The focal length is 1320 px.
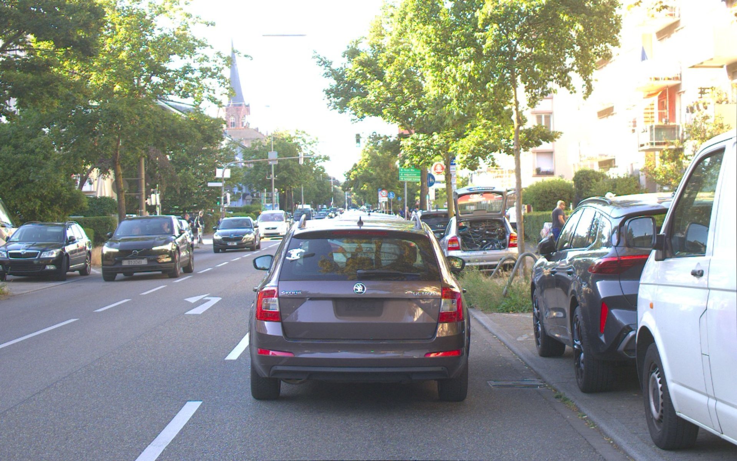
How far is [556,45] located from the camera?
803 inches

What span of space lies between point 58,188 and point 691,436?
34.7 metres

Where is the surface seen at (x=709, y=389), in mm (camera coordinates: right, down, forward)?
(1850, 876, 7083)

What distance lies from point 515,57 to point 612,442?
12346mm

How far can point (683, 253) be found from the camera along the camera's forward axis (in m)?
7.79

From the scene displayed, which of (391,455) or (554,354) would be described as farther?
(554,354)

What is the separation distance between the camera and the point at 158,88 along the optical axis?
137 feet

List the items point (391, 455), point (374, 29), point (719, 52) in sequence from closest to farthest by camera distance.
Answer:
point (391, 455)
point (719, 52)
point (374, 29)

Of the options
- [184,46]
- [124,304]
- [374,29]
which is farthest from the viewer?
[374,29]

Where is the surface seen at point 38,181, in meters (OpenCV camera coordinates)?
(-11.83, -1.58, 47.53)

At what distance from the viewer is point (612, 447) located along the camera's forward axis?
8844mm

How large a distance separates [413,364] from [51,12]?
667 inches

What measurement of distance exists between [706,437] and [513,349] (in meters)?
7.01

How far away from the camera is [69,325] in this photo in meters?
18.5

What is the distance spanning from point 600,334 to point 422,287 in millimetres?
1630

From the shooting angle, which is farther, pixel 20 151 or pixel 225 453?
pixel 20 151

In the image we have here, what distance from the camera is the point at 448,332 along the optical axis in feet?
31.1

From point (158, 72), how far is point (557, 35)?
2459 centimetres

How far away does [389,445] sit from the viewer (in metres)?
8.67

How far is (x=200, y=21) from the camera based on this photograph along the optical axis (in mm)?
42386

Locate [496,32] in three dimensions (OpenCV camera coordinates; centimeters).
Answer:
(199, -294, 2015)

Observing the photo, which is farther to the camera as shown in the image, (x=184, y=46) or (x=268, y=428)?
(x=184, y=46)

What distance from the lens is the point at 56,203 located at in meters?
49.0
